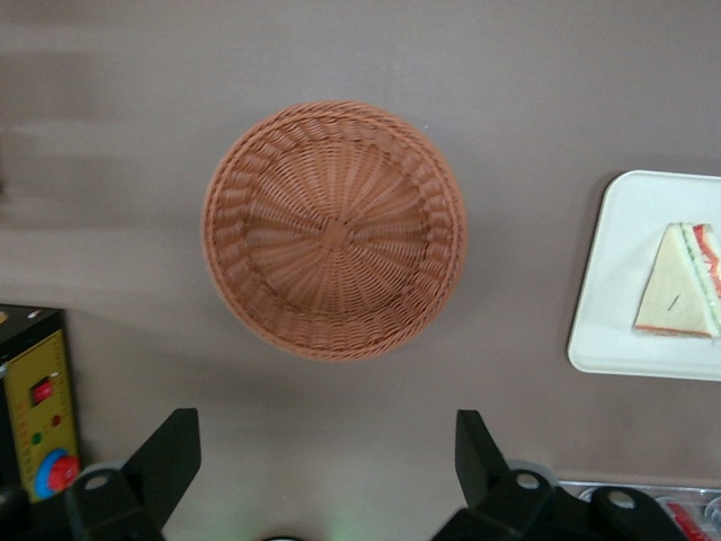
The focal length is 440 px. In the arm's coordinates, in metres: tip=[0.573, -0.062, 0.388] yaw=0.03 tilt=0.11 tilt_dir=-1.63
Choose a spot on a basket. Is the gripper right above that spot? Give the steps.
Basket: at (334, 228)
Spot straight below the gripper: (354, 235)
Gap right in the picture ≈ -0.024 m
Gap up in the picture ≈ 0.009 m
Picture right, in the arm's axes = (cos(yaw), sin(yaw)) = (cos(0.03), sin(0.03)) = (1.000, 0.030)
Picture up, in the arm's axes = (-sin(yaw), cos(yaw)) = (-0.030, 1.000)
Move = gap right * picture right + gap up * picture up = -0.024 * (1.000, 0.030) + 0.009 * (-0.030, 1.000) = (-0.024, 0.008) m
Target = tip + move = (0.573, -0.062) + (-0.024, 0.008) = (0.549, -0.054) m
Length of the move = sqrt((-0.024)^2 + 0.008^2) = 0.025 m
Lined up (within 0.02 m)? 0.025 >= 0.02, so no
